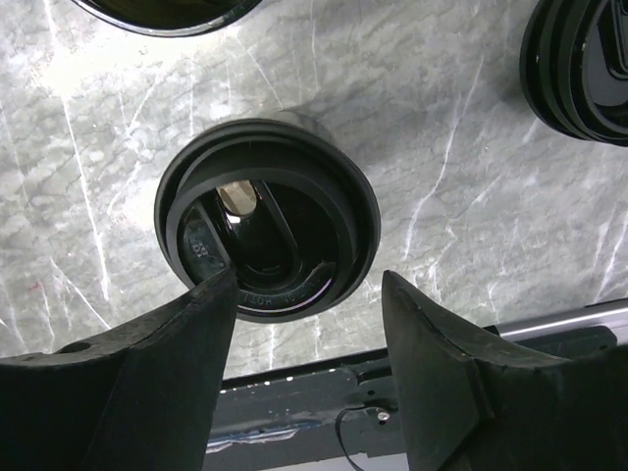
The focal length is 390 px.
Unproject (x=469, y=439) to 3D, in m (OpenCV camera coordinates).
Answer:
(0.025, 0.034, 0.064)

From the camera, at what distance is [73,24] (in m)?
0.21

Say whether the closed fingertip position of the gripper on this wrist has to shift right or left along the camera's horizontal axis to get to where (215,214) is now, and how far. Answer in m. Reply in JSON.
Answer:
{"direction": "left", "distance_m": 0.034}

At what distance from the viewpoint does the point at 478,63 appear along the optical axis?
210 mm

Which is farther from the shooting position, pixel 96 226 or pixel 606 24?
pixel 96 226

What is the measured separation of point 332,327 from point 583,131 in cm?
20.6

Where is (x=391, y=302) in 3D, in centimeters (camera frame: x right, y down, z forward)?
(2.4, 2.4, 13.3)

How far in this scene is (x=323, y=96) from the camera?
8.69 inches

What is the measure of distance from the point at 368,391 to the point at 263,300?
205 millimetres

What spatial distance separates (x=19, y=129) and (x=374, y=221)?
0.23 m

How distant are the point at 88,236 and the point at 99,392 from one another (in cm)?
24.6

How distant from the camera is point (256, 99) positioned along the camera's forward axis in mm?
222

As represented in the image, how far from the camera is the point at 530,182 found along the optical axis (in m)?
0.24

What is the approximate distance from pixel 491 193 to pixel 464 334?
0.18 metres

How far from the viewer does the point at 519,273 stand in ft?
0.90

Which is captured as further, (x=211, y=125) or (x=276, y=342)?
(x=276, y=342)

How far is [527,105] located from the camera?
22.0cm

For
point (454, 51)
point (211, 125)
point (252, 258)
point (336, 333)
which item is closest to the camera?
point (252, 258)

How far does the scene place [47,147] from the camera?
239 mm

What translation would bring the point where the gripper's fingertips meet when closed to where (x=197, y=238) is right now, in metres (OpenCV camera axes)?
(-0.043, -0.016, 0.001)

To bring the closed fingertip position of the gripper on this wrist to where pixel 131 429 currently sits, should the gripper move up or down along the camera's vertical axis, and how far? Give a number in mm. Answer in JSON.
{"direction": "down", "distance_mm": 18}

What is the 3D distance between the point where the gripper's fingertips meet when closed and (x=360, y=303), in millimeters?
148

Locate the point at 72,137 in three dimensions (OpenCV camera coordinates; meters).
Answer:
(-0.154, -0.059, 0.236)

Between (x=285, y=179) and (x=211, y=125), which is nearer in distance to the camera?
(x=285, y=179)

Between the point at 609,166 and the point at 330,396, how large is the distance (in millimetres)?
271

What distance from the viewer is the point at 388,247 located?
0.27m

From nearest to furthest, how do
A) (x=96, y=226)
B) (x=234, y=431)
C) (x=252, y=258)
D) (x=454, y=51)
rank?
(x=252, y=258) → (x=454, y=51) → (x=96, y=226) → (x=234, y=431)
